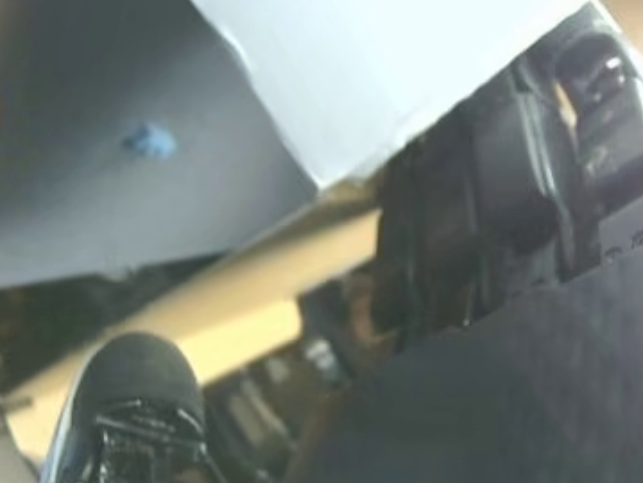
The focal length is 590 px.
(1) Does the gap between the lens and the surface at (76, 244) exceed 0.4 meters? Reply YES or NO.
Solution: YES
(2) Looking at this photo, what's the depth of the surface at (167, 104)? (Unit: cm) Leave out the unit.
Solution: 39.0
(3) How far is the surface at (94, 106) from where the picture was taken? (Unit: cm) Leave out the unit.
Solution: 35.4
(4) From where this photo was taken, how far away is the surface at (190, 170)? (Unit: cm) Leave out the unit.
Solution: 49.3
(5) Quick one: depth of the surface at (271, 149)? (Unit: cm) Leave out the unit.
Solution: 54.0
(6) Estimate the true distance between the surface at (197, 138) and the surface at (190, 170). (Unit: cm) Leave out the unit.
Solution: 5.0
